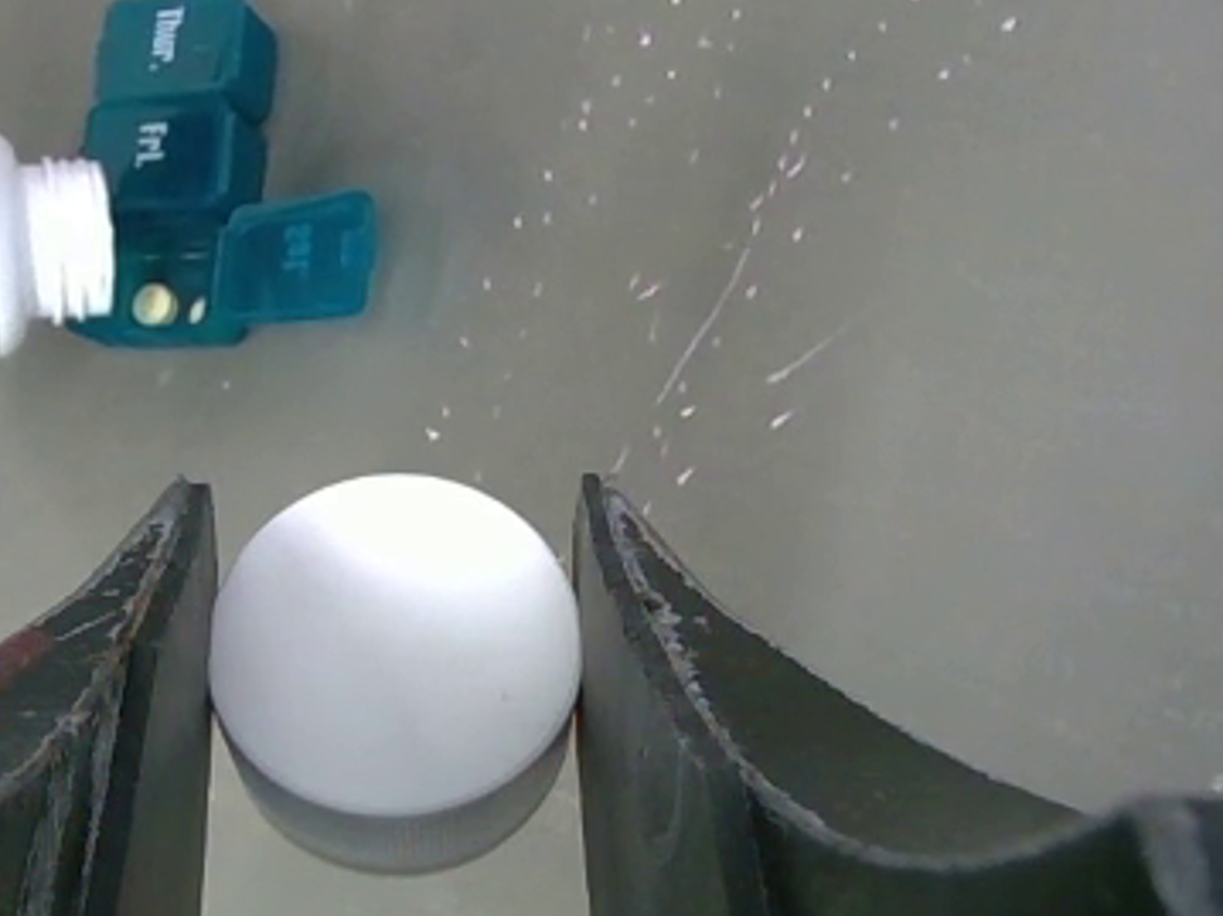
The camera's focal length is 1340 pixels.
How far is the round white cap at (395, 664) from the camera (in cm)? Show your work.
Actual span ≈ 4.0 cm
Edges: (395, 478), (395, 870)
Span in the image = 870 - 478 = 392 px
Distance = focal length × actual span / span in the image = 1340 × 4.0 / 392 = 13.7 cm
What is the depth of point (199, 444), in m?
0.32
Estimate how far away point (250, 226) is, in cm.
30.1
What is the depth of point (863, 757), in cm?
7.9
